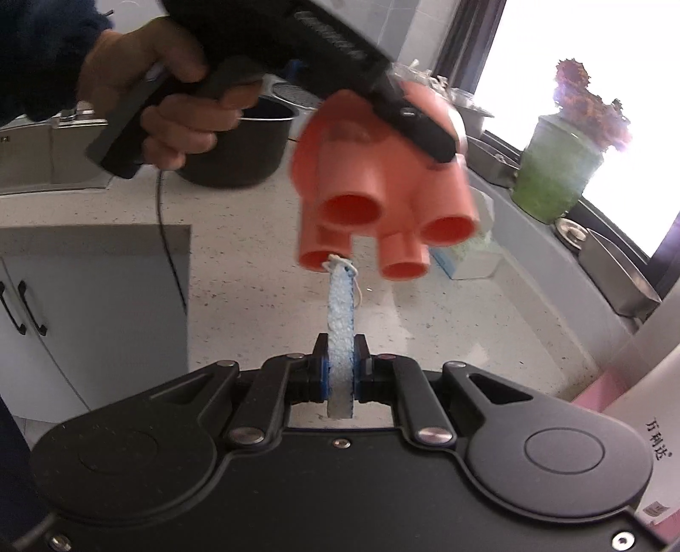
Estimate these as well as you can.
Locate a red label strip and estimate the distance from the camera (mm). not visible
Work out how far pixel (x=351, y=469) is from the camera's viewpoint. 47 mm
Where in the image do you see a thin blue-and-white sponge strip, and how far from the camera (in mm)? (x=341, y=322), 113 mm
